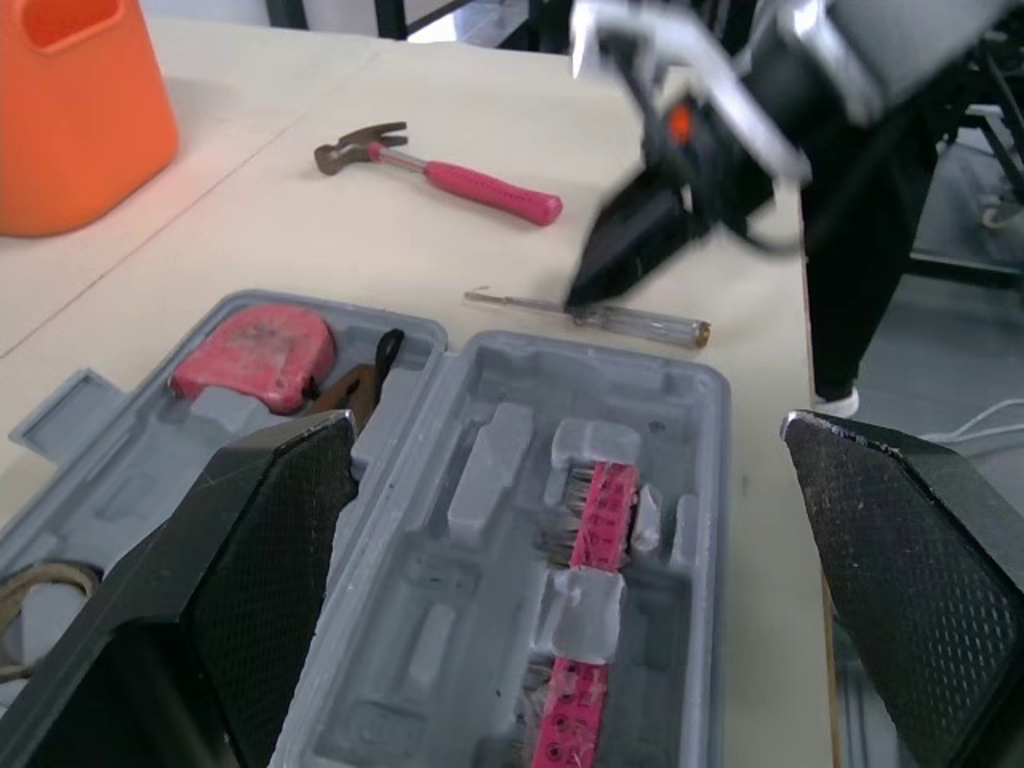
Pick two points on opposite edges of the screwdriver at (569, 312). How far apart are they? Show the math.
True size ≈ 13.2 cm
Edges: (464, 294), (709, 337)
Size in pixels = √((709 - 464)² + (337 - 294)²) = 249 px
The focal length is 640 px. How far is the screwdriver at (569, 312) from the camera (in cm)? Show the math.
Distance from the camera = focal length × true size / size in pixels = 640 × 13.2 / 249 = 33.9 cm
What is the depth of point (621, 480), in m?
0.24
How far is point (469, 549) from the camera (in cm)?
22.8
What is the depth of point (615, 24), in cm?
24.5
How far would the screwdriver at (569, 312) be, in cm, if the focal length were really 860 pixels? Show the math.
Distance from the camera = focal length × true size / size in pixels = 860 × 13.2 / 249 = 45.6 cm
